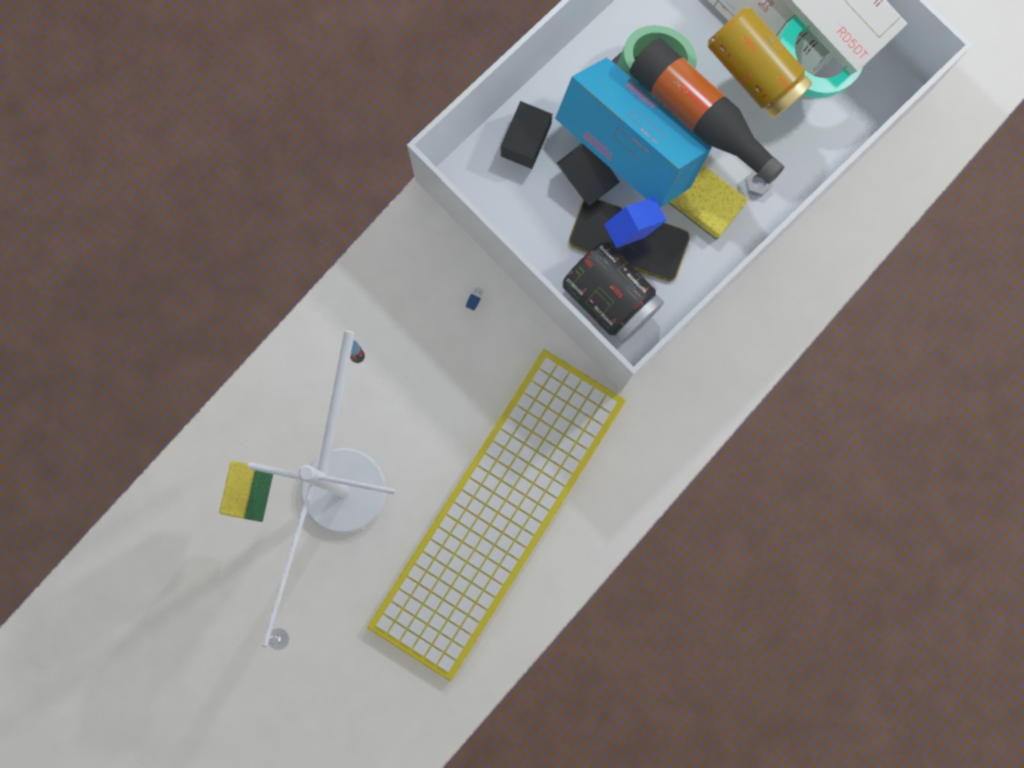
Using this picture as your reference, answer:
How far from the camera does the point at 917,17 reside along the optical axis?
1856 millimetres

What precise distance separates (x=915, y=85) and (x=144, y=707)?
132.7 centimetres

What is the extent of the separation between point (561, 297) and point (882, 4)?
55.6 centimetres

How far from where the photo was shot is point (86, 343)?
2576 millimetres

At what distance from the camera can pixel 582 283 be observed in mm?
1864

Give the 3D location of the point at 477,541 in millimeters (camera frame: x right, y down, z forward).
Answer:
(-45, 206, 1884)

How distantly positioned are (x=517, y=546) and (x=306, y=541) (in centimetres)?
27.8

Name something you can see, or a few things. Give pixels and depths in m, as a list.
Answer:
- sponge (245, 492): 1.718 m
- phone (640, 253): 1.939 m

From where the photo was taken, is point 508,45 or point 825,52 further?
point 508,45

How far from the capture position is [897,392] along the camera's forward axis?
101.24 inches

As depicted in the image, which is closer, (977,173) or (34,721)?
(34,721)

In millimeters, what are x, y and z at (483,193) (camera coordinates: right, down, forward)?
(-39, -258, 1957)

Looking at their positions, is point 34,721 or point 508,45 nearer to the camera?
point 34,721

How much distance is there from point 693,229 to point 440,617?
24.36 inches

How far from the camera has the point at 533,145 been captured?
75.41 inches

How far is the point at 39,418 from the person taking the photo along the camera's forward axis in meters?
2.559

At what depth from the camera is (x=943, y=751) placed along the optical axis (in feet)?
8.180

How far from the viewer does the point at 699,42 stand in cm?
198.5
